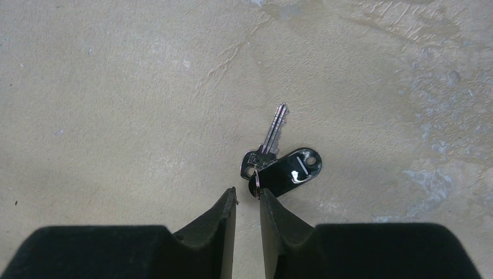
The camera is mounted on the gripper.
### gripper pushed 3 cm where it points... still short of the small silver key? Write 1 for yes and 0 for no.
0

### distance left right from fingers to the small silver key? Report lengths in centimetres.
Right 0.6 cm

